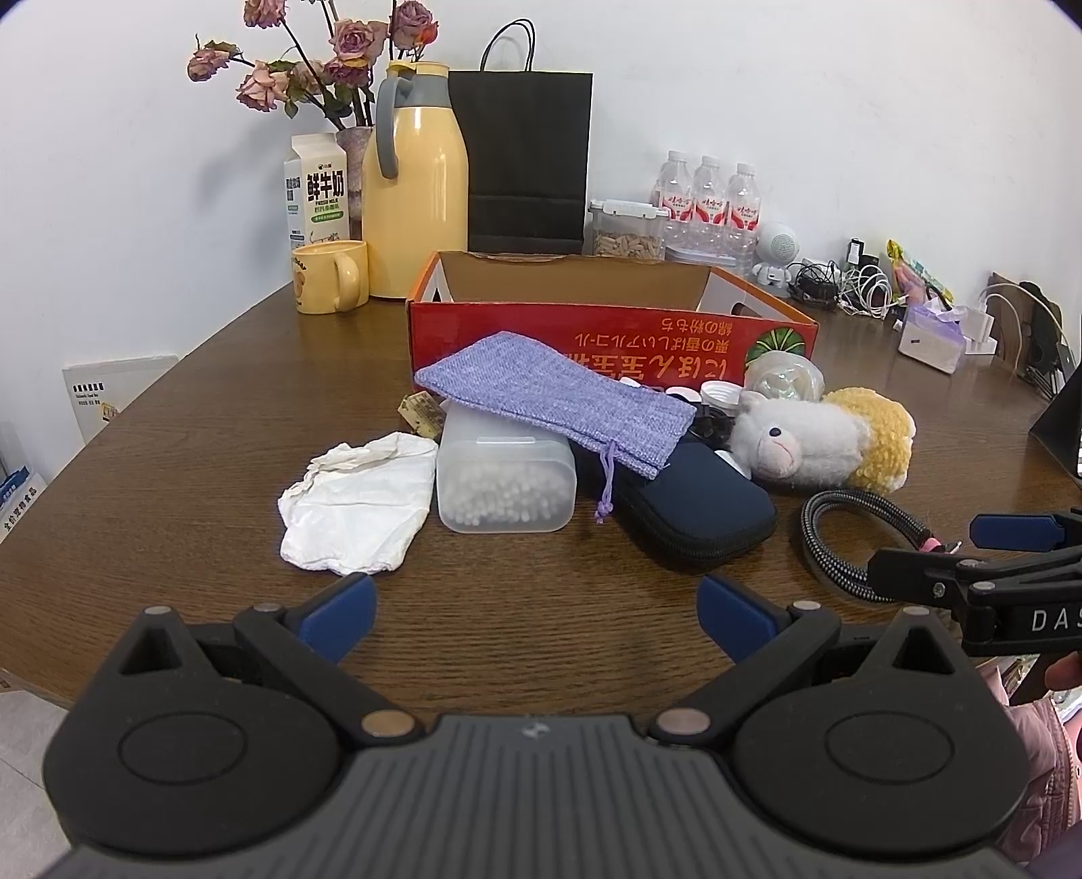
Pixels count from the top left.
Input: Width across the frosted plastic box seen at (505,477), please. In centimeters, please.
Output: 6.5 cm
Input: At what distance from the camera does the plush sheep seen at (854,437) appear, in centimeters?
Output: 25.1 cm
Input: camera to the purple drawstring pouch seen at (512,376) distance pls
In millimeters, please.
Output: 299 mm
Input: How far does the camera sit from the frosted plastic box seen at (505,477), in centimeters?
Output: 23.1 cm
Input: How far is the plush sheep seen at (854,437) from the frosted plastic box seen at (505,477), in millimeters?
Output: 199 mm
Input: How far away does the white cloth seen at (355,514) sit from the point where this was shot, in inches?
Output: 9.3 in
